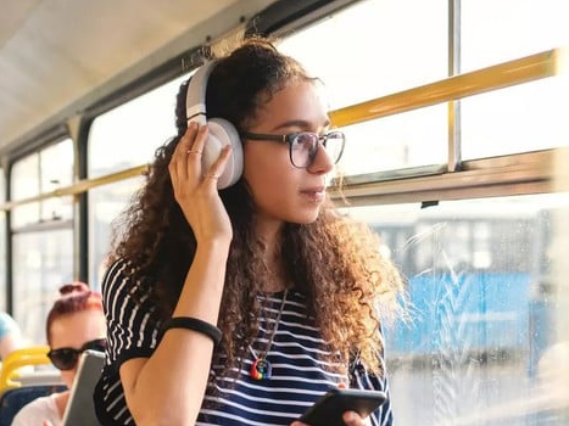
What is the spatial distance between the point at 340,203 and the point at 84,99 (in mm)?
2296

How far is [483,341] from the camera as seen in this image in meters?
1.68

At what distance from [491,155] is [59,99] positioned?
3160 millimetres

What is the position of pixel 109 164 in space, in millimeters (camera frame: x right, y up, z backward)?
(-837, 231, -3906)

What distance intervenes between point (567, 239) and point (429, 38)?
0.74 m

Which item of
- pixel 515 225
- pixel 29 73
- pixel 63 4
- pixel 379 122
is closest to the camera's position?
pixel 515 225

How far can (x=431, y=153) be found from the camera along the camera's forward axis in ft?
5.69

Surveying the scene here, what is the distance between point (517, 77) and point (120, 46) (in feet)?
8.06

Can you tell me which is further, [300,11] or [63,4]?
[63,4]

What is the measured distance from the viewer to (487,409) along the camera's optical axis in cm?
166

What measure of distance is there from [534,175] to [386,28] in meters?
0.62

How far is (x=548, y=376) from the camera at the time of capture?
1516mm

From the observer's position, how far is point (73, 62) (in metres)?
3.77

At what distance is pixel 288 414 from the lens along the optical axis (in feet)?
3.47

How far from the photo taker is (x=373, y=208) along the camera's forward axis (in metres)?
1.91

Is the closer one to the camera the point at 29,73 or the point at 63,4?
the point at 63,4

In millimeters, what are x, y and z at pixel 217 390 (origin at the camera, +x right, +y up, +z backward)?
(-84, -222, -1030)

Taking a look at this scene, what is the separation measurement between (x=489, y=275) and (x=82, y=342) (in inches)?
43.9

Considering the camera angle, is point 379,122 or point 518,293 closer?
point 518,293

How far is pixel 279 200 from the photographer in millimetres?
1127

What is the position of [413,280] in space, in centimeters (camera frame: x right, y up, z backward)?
(27, -15, -185)

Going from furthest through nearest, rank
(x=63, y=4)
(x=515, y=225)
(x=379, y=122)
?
(x=63, y=4) > (x=379, y=122) > (x=515, y=225)

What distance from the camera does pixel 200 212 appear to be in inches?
41.3
